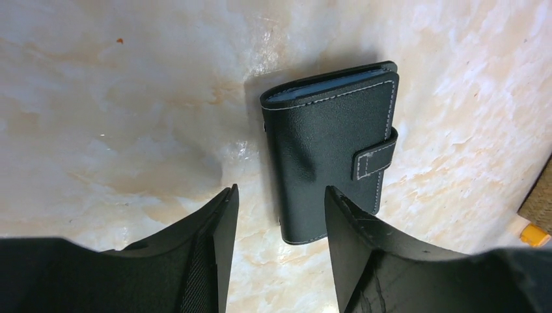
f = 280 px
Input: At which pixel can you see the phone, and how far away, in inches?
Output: I can't see the phone here.
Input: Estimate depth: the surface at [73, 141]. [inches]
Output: 4.4 in
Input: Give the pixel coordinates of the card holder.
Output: [329, 150]
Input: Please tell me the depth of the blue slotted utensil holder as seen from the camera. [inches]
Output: No blue slotted utensil holder in view, so I can't say.
